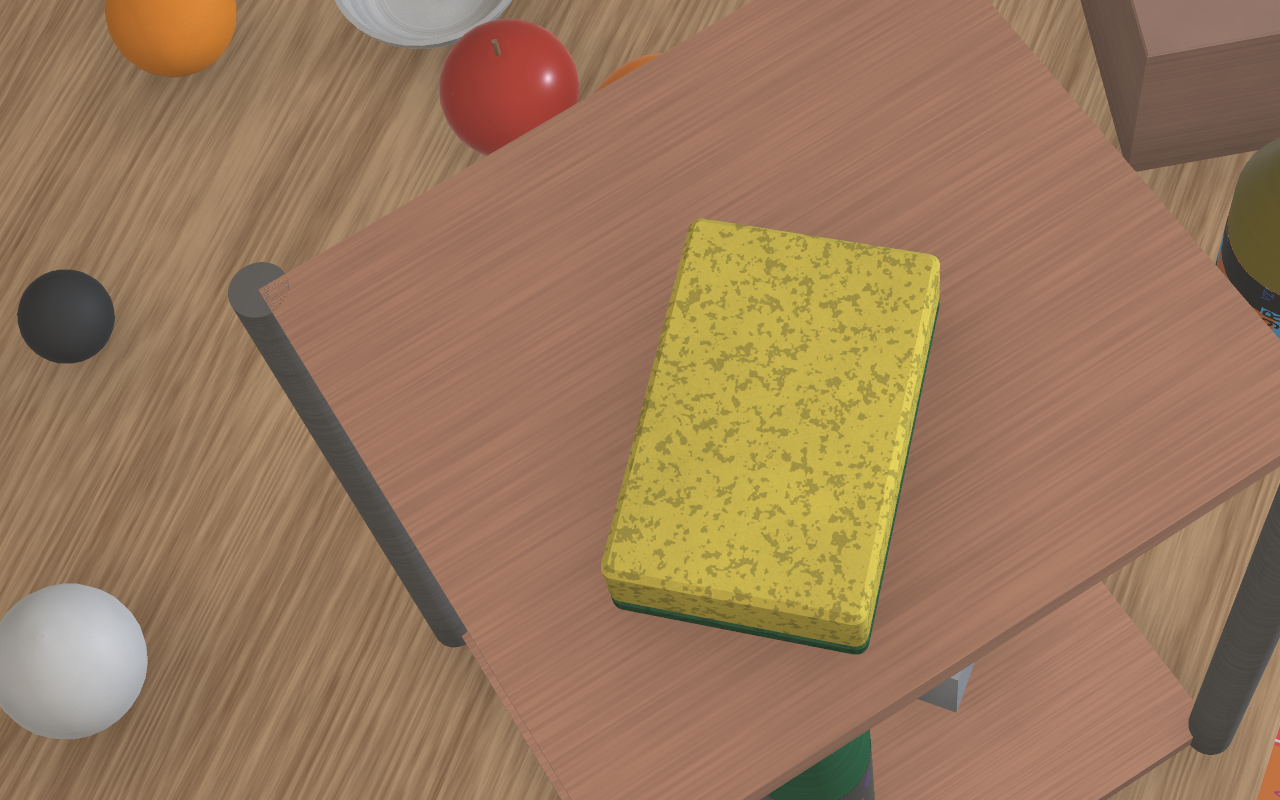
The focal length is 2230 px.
Is the sponge seen at 774,435 nearer to the point the photo was taken from than the ball seen at 66,316? Write 1 for yes and 0 for no.
Answer:
1
I want the one farther from the camera, the surface at 859,207 or the surface at 1152,13.
Answer:
the surface at 1152,13
Of the surface at 1132,774 and the surface at 798,346, which sits deeper in the scene?
Answer:
the surface at 1132,774
How much distance separates the camera from the surface at 415,312?
Answer:
65.7 centimetres
